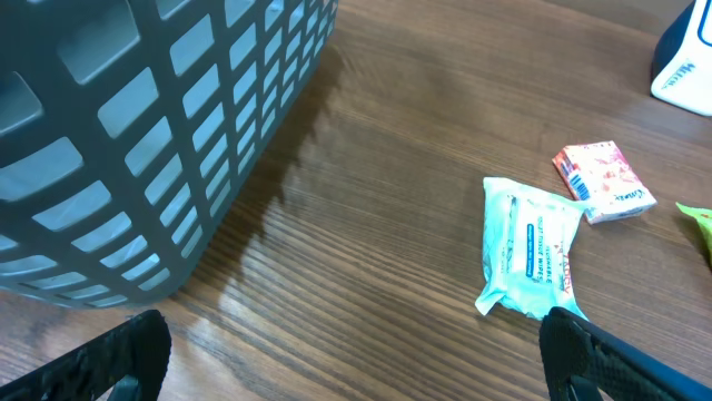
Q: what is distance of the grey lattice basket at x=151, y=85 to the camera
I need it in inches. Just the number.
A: 5.0
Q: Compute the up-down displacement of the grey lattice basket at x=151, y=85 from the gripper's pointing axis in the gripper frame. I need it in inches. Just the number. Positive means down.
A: -2.1
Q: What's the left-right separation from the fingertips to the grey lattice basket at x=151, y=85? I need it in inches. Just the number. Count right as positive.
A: -2.8
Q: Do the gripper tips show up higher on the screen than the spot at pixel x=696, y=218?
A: no
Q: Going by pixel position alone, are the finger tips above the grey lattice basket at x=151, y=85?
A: no
